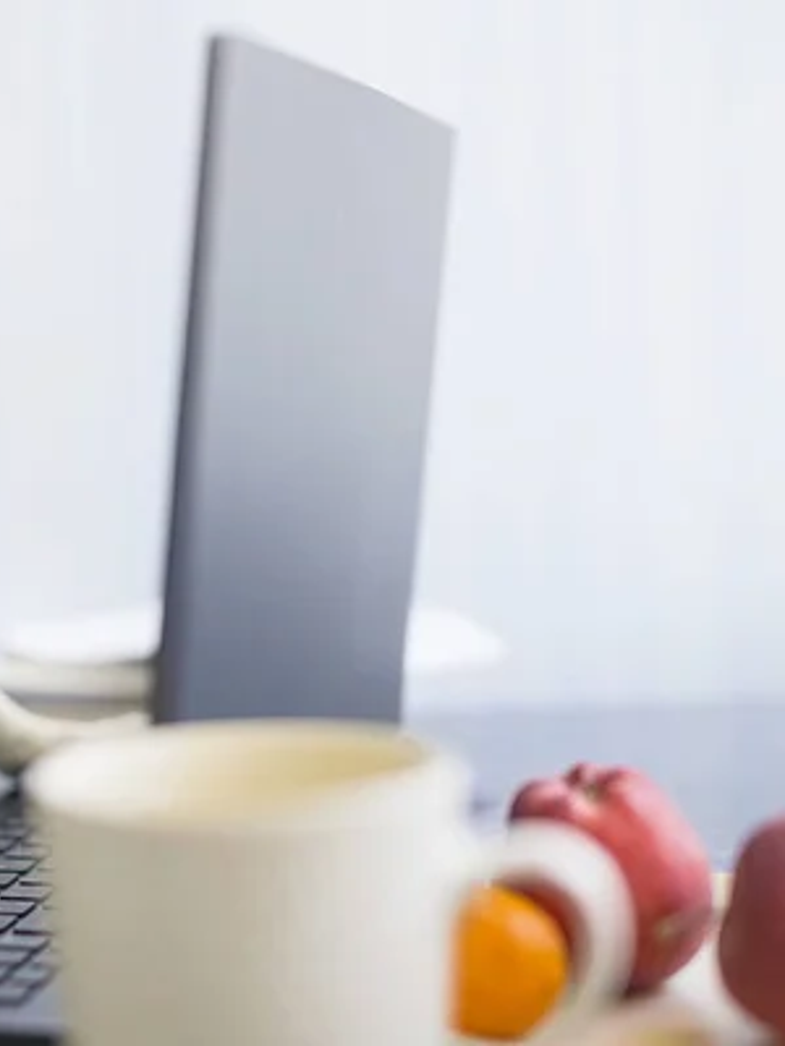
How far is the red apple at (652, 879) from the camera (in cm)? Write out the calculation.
Endpoints: (529, 780), (666, 980)
Physical size ≈ 6.9 cm
Size in pixels = √((666 − 529)² + (980 − 780)²) = 242 px
Focal length ≈ 3060 px
Depth = focal length × physical size / size in pixels = 3060 × 6.9 / 242 = 87.2 cm
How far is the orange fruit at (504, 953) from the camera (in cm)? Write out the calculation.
Endpoints: (506, 886), (506, 1040)
Physical size ≈ 4.0 cm
Size in pixels = 1040 − 886 = 154 px
Depth = focal length × physical size / size in pixels = 3060 × 4.0 / 154 = 79.5 cm
